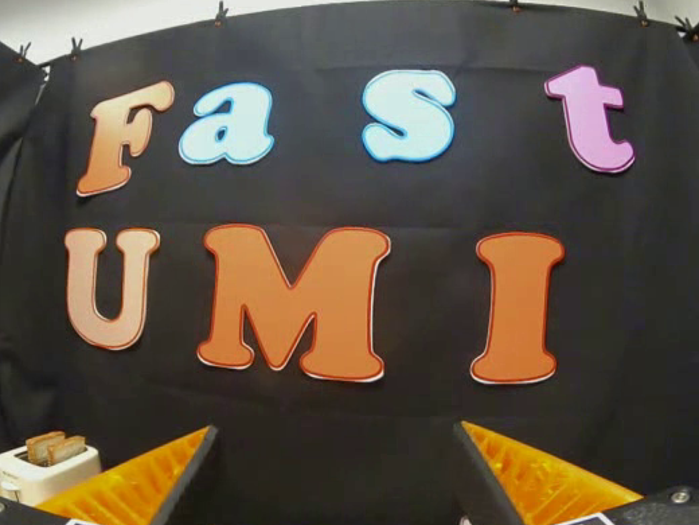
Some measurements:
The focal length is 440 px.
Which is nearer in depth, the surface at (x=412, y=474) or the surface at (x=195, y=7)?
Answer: the surface at (x=412, y=474)
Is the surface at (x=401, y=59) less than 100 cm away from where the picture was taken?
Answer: yes
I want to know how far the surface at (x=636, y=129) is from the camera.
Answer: about 70.6 cm
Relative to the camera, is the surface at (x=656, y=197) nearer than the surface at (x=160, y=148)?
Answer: yes
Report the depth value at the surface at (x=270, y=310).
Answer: about 77.0 cm
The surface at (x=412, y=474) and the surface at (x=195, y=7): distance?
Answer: about 138.4 cm
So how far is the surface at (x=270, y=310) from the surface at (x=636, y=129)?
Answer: about 81.9 cm
